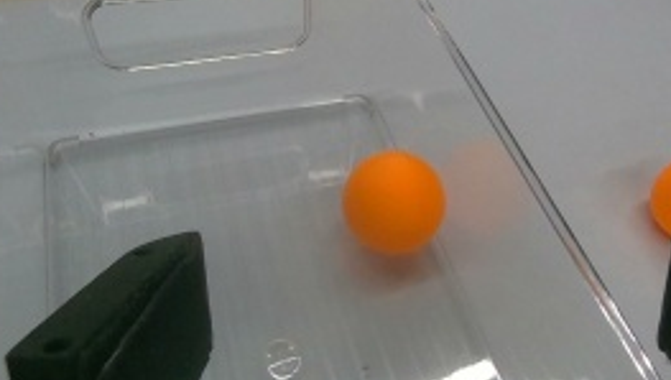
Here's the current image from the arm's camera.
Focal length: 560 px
Between the spot at (x=427, y=8) and the spot at (x=531, y=210), the greater distance from the camera belongs to the spot at (x=531, y=210).
The estimated distance from the spot at (x=582, y=118) to the spot at (x=598, y=80) is 0.036 m.
The spot at (x=582, y=118) lies at roughly 0.292 m from the camera.
The actual distance between the spot at (x=368, y=113) and the spot at (x=475, y=378) is close to 0.141 m.
The z-distance from the camera to the spot at (x=368, y=113) is 0.282 m.
The spot at (x=531, y=210) and the spot at (x=322, y=24) sit about 0.159 m from each other.
The spot at (x=598, y=80) is at a depth of 0.312 m.
